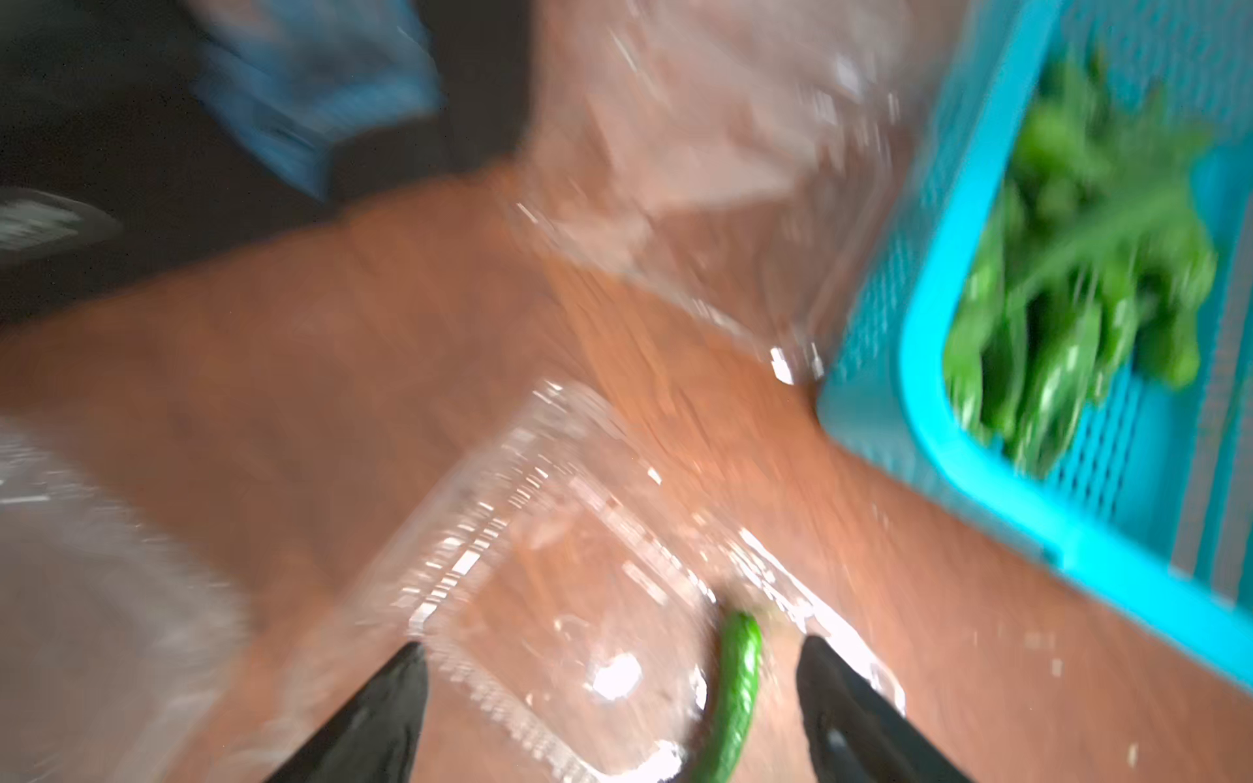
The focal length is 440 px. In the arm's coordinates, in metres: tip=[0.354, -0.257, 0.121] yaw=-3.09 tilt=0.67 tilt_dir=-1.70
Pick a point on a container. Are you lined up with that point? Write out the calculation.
Container: at (558, 580)
Spot straight below the gripper: (588, 564)
Error right in the picture ≈ -0.013 m
Error up in the picture ≈ -0.005 m
Picture right, in the arm's axes = (cos(yaw), sin(yaw)) = (cos(-3.09), sin(-3.09)) = (-0.999, -0.052)
Picture up, in the arm's axes = (-sin(yaw), cos(yaw)) = (0.052, -0.999)
Move = error right × picture right + error up × picture up = -0.013 × (-0.999, -0.052) + (-0.005) × (0.052, -0.999) = (0.013, 0.006) m
Target = tip + move = (0.354, -0.257) + (0.013, 0.006) = (0.367, -0.251) m
Distance to move = √(0.013² + 0.006²) = 0.014 m
Lined up (within 0.02 m)? 0.014 < 0.02, so yes
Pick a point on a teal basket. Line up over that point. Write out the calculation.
Teal basket: at (1137, 517)
Spot straight below the gripper: (588, 564)
Error right in the picture ≈ 0.297 m
Error up in the picture ≈ 0.015 m
Picture right, in the arm's axes = (cos(yaw), sin(yaw)) = (cos(-3.09), sin(-3.09)) = (-0.999, -0.052)
Picture up, in the arm's axes = (-sin(yaw), cos(yaw)) = (0.052, -0.999)
Move = error right × picture right + error up × picture up = 0.297 × (-0.999, -0.052) + 0.015 × (0.052, -0.999) = (-0.296, -0.030) m
Target = tip + move = (0.354, -0.257) + (-0.296, -0.030) = (0.058, -0.287) m
Distance to move = √((-0.296)² + (-0.030)²) = 0.298 m
Lined up to begin with (within 0.02 m)? 0.298 ≥ 0.02, so no
